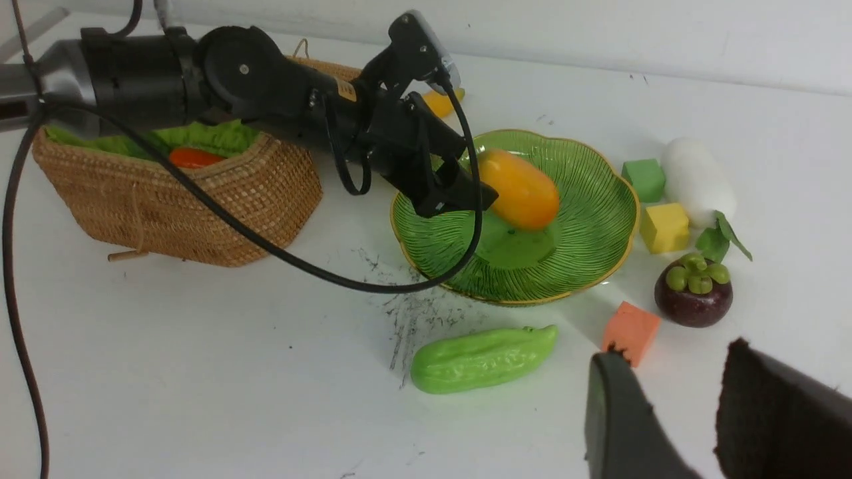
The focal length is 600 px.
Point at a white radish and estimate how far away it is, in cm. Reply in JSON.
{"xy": [699, 188], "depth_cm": 59.5}
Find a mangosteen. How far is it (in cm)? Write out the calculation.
Location: (693, 291)
Edges: (679, 323), (709, 260)
Span in the image = sqrt((709 - 679)**2 + (323 - 260)**2) = 70 px
True span ~ 6.1 cm
Distance from the camera = focal length * true span / span in the image = 600 * 6.1 / 70 = 52.3 cm
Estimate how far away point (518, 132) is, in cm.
68.3
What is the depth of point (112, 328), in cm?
60.4
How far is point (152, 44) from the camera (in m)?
0.380
